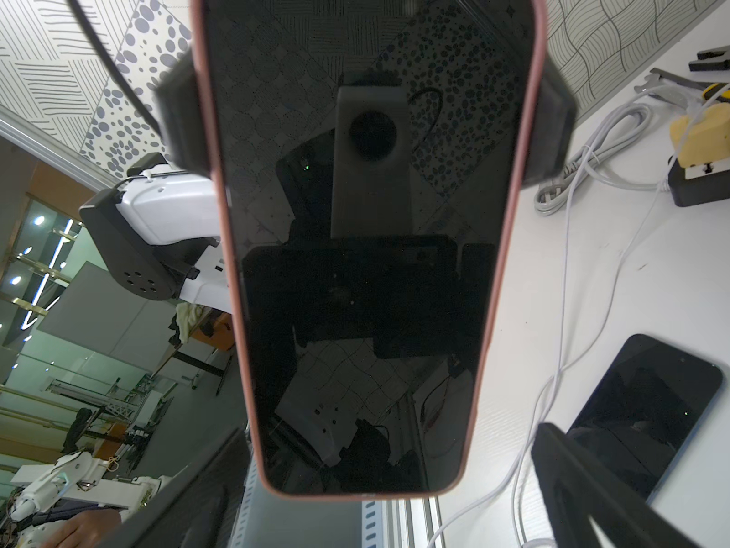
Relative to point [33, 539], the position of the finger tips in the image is higher.
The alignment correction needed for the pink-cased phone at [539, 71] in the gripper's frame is 1in to the right and 4in up.
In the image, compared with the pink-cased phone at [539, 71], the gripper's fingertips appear lower.
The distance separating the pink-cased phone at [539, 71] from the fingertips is 4in.
